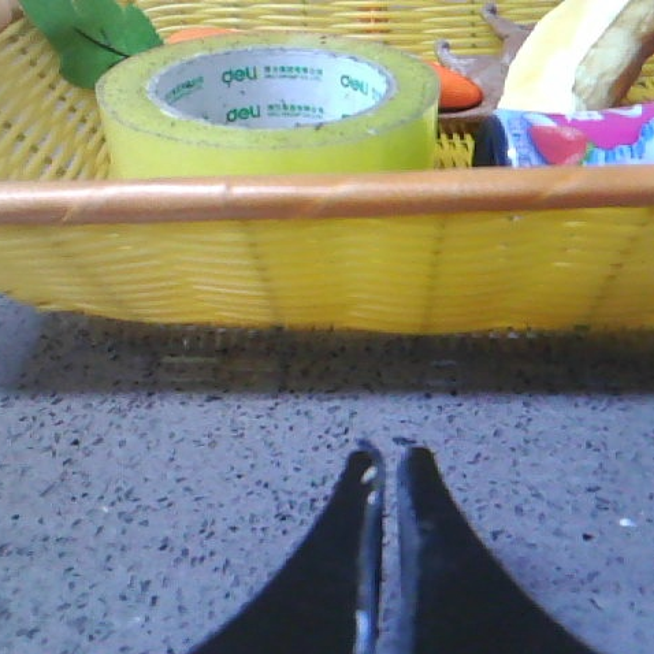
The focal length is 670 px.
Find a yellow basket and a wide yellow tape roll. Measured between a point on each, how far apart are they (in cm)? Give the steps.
Yellow basket: pixel (450, 249), depth ≈ 15.4 cm
Wide yellow tape roll: pixel (256, 101), depth ≈ 26.7 cm
Offset across the image ≈ 9.6 cm
Depth offset = 26.7 - 15.4 = 11.3 cm
Total distance = √(offset across the image² + depth offset²) = √(9.6² + 11.3²) = 14.8 cm
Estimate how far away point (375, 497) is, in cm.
9.5
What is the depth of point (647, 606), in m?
0.141
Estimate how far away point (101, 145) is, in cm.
29.1
